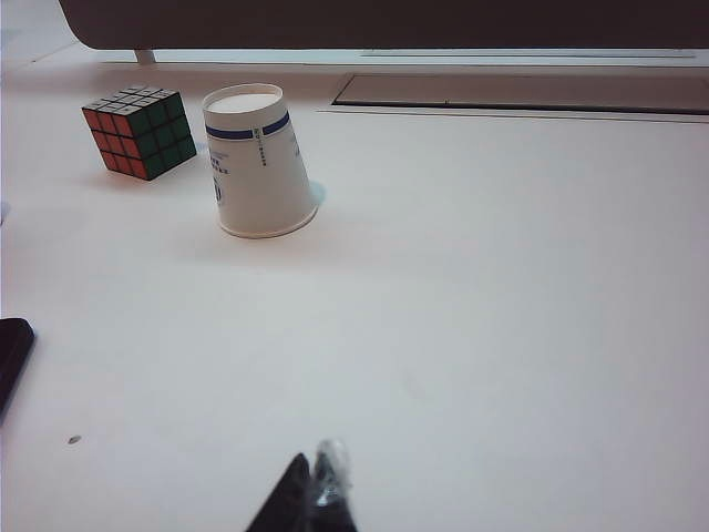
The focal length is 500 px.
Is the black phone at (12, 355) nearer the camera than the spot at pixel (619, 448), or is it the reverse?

spot at pixel (619, 448)

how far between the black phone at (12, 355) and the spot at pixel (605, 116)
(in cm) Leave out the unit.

49.4

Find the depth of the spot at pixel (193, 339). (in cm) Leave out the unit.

28.1

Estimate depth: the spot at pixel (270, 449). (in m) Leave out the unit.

0.224

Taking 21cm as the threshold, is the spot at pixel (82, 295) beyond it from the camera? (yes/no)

Yes.

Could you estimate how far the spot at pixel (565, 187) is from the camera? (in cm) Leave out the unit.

37.8

